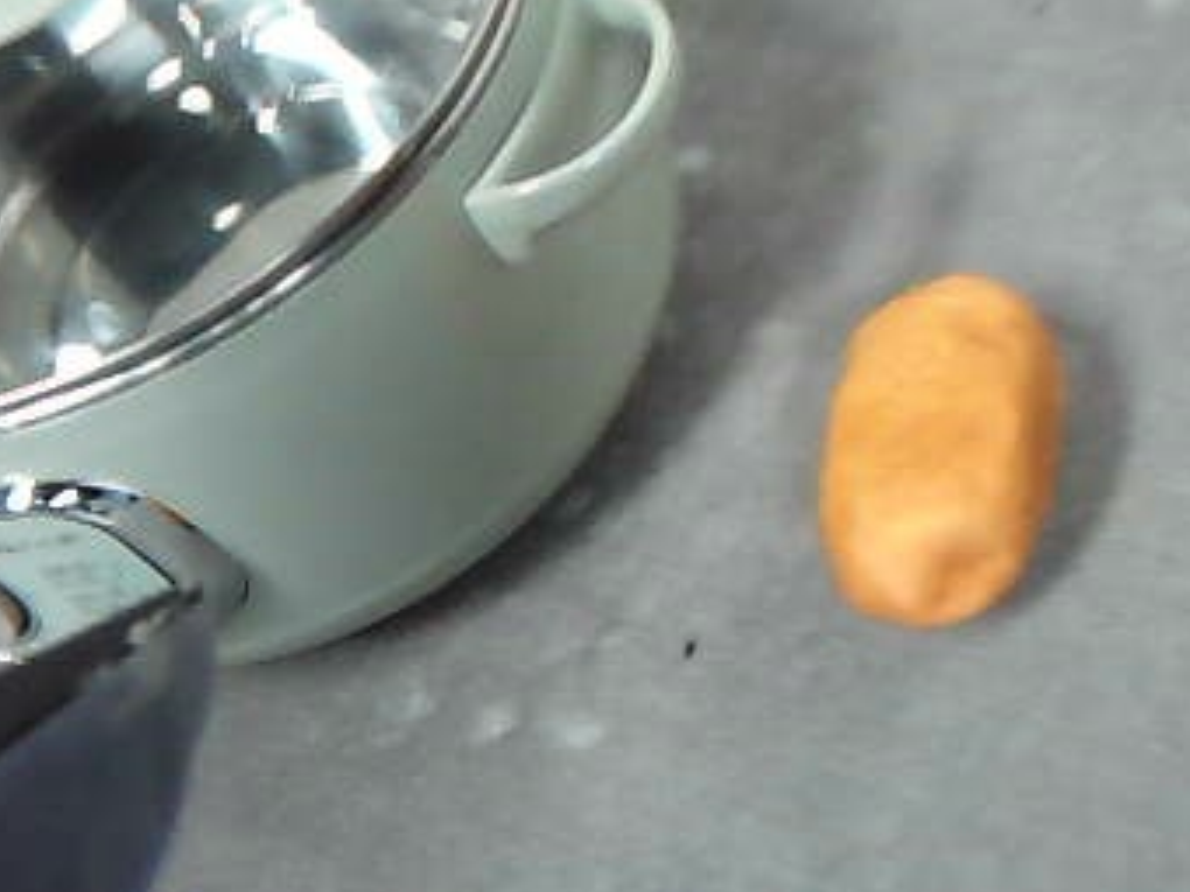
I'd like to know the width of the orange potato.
5.5 centimeters, roughly.

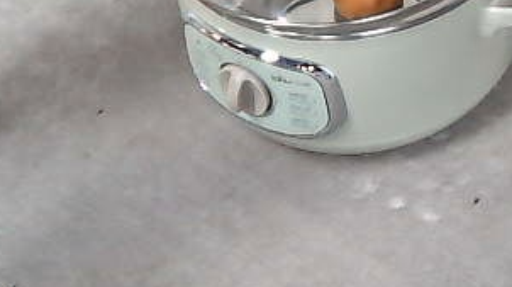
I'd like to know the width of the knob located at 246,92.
2.9 centimeters, roughly.

